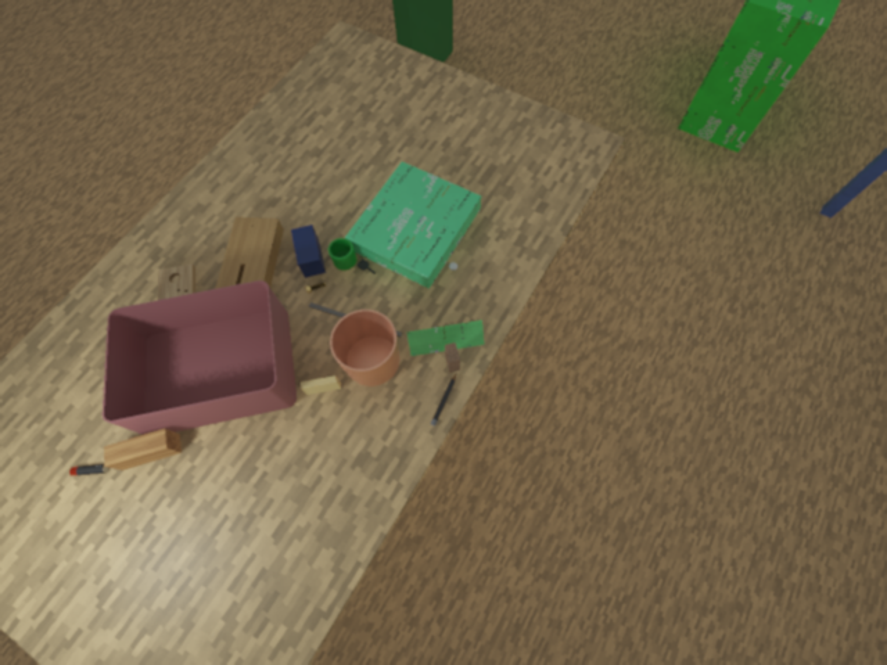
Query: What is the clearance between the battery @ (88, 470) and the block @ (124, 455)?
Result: about 0.025 metres
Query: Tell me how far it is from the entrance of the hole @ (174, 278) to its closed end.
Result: about 0.012 metres
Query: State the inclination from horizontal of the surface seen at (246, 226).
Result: about 0°
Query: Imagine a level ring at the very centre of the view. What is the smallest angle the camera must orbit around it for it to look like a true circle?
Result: about 23°
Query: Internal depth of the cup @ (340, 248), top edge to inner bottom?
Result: about 0.043 metres
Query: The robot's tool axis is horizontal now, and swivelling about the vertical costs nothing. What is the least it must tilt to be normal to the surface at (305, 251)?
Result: about 90°
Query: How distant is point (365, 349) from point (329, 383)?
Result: about 0.114 metres
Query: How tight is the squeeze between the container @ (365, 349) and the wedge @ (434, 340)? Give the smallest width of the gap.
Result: about 0.023 metres
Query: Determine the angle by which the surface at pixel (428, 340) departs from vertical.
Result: about 38°
